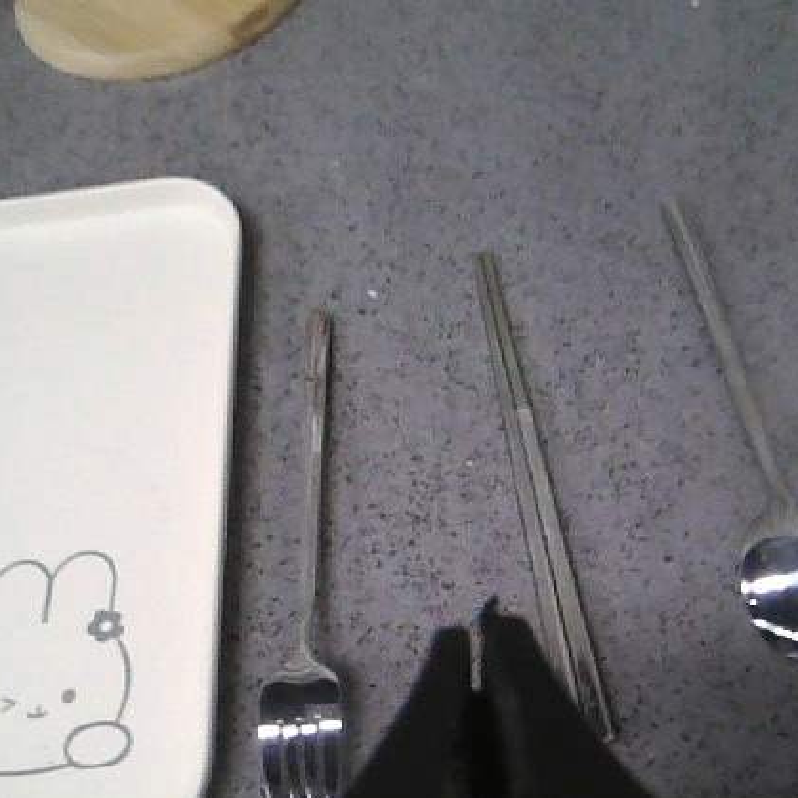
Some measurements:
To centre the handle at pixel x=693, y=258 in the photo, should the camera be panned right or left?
right
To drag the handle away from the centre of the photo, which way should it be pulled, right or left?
right
